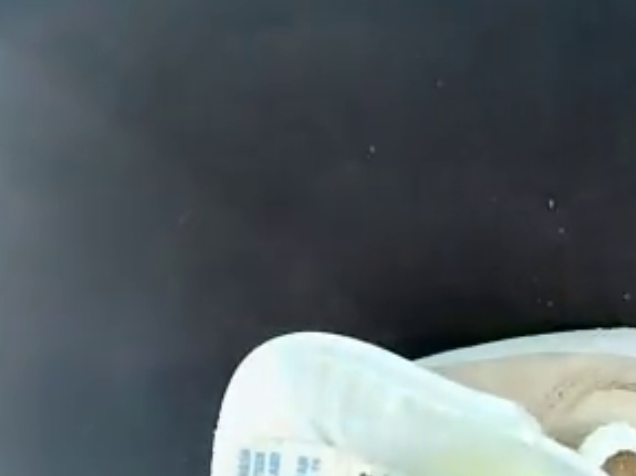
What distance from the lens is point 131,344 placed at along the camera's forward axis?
6.92 inches

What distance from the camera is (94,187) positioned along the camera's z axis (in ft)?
0.614

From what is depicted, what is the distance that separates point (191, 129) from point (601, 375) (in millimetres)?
162

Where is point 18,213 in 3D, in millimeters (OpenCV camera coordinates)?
(-152, -19, 206)

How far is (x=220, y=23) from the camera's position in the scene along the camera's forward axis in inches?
6.73

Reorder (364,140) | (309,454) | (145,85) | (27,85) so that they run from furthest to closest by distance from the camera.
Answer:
1. (27,85)
2. (145,85)
3. (364,140)
4. (309,454)

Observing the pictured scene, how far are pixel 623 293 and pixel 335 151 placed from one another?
0.102 meters

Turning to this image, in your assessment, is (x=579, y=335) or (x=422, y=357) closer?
(x=579, y=335)

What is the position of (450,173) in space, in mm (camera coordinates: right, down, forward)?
(41, -21, 140)

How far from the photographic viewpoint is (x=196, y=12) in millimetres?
175

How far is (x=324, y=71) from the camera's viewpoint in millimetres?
155

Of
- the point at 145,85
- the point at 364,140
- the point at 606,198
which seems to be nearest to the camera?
the point at 606,198

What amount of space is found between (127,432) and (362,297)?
118 mm

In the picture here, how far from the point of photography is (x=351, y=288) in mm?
148

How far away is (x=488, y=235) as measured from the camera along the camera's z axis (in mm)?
135

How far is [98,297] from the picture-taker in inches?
7.22

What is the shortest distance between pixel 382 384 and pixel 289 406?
0.022 meters

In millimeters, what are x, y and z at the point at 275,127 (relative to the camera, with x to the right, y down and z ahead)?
(-14, -39, 160)

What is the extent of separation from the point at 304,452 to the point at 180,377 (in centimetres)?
8.4

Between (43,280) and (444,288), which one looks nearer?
(444,288)

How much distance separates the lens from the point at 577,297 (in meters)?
0.125

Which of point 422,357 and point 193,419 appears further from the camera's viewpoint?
point 193,419

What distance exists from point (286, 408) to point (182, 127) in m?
0.118
